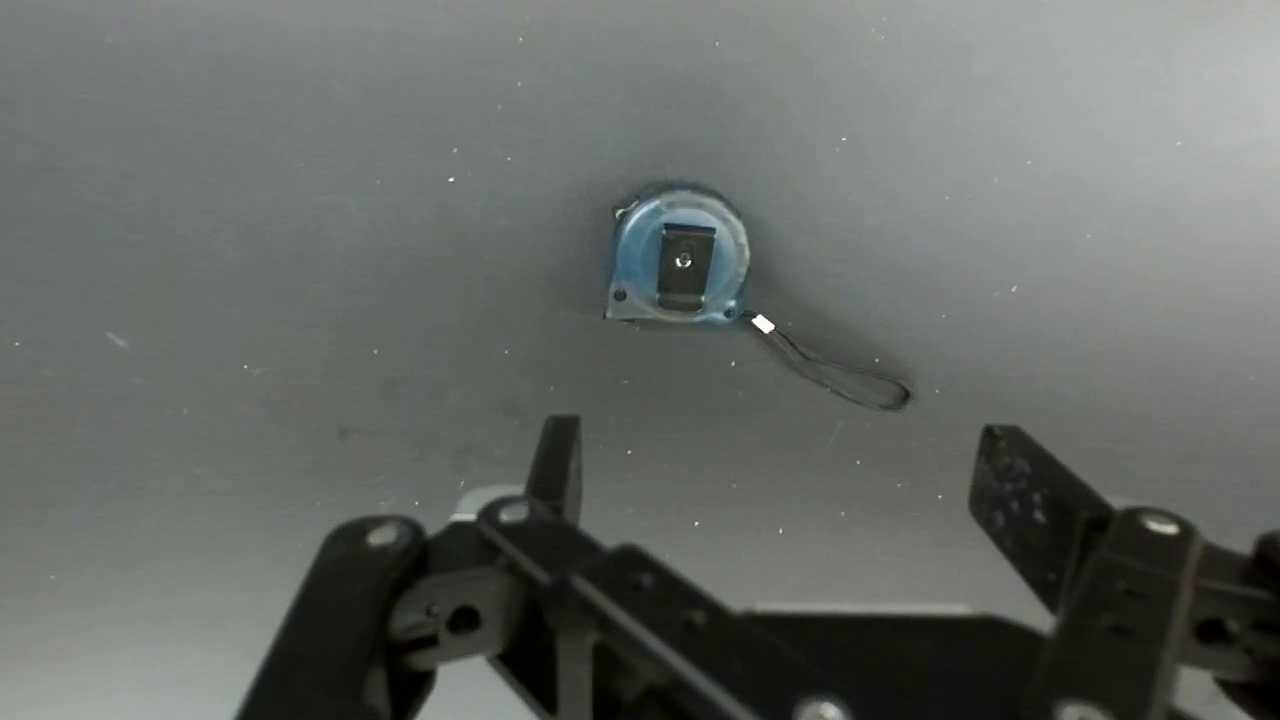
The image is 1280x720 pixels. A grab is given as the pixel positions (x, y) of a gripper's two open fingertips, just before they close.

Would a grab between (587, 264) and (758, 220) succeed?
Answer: Yes

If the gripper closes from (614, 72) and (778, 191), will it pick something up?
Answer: No

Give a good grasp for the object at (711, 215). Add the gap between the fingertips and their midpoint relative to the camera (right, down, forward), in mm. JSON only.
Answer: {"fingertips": [[590, 247], [766, 251]], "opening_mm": 81, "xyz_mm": [16, -52, 335]}

